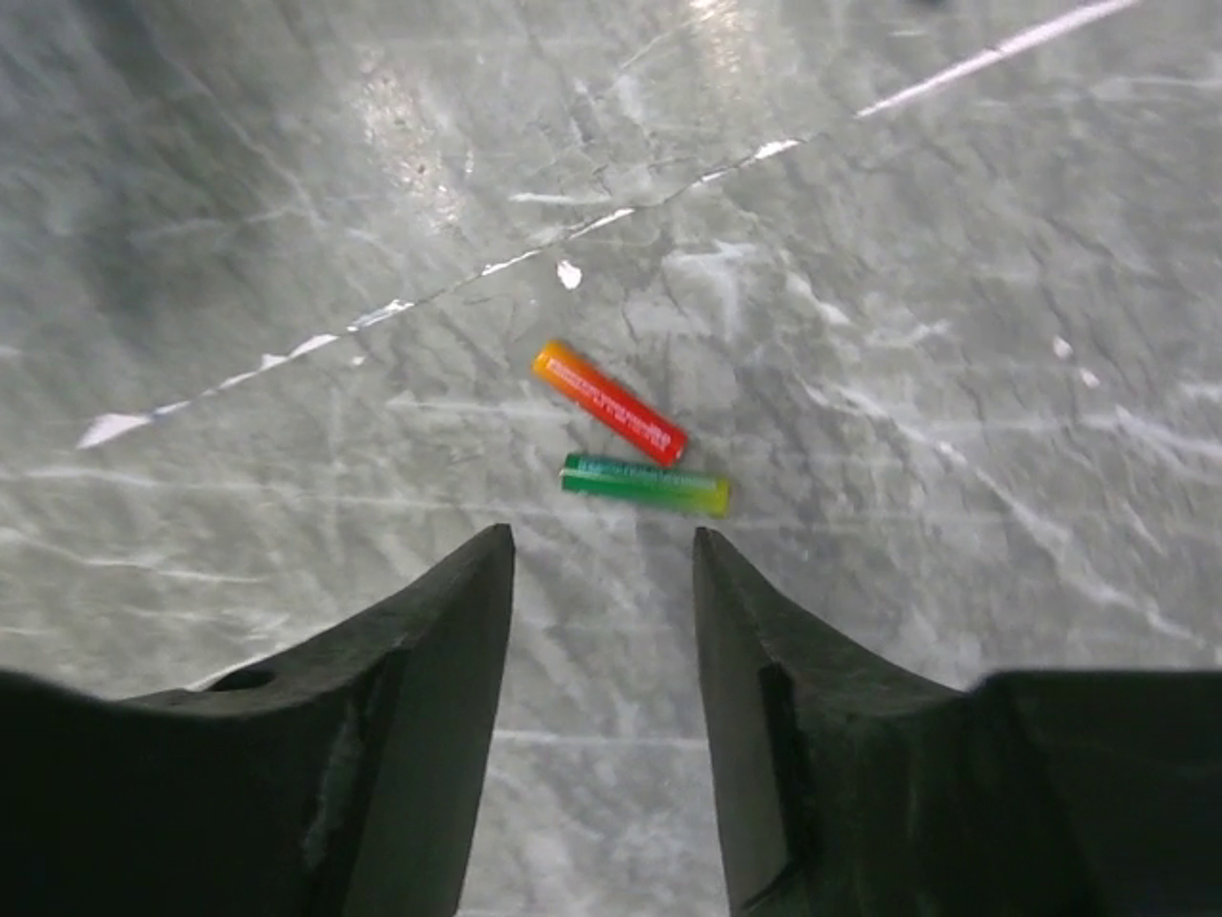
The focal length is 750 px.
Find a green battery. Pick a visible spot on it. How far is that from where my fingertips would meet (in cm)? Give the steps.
Where the fingertips would meet: at (597, 547), depth ≈ 14.9 cm
Green battery: at (690, 491), depth ≈ 19.6 cm
Forward = object depth - fingertip depth = 19.6 - 14.9 = 4.7 cm
Right of the fingertips ≈ 2.2 cm
Down from the fingertips ≈ -0.9 cm
Total distance = √(forward² + right² + down²) = √(4.7² + 2.2² + (-0.9)²) = 5.3 cm
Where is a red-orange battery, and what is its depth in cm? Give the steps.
Location: (558, 363)
Opposite edges: (541, 353), (680, 454)
Size in the image = √((680 - 541)² + (454 - 353)²) = 172 px
Physical size ≈ 4.3 cm
Distance from the camera = focal length · physical size / size in the image = 750 · 4.3 / 172 = 18.8 cm
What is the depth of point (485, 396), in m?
0.199
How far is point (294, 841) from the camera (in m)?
0.059
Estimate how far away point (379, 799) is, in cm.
7.2
